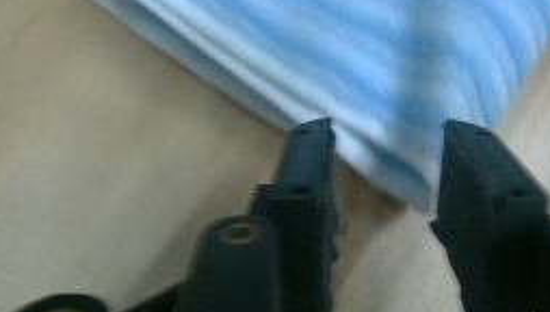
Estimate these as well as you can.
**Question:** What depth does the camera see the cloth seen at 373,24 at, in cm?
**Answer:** roughly 13.5 cm

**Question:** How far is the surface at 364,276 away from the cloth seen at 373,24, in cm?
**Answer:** roughly 7.5 cm

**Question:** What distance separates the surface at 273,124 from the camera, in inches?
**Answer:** roughly 6.0 in

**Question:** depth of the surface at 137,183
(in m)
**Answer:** roughly 0.148 m

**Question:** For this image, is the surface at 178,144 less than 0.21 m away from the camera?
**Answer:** yes

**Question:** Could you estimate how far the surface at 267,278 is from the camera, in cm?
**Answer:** roughly 6.4 cm

